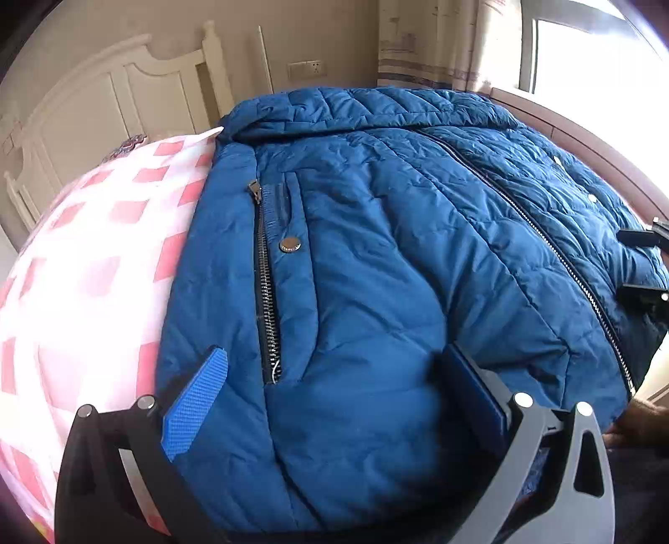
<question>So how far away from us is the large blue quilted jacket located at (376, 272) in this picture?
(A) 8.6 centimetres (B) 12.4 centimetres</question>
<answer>(B)</answer>
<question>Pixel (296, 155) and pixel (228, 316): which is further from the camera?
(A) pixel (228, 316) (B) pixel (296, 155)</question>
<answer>(B)</answer>
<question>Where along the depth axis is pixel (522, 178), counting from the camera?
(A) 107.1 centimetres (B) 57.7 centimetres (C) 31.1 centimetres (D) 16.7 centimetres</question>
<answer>(D)</answer>
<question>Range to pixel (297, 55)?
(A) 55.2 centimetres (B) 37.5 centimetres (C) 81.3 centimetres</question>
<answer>(C)</answer>
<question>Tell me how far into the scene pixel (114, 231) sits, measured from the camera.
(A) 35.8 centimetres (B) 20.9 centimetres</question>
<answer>(B)</answer>
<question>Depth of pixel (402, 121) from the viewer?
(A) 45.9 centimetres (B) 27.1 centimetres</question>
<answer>(B)</answer>
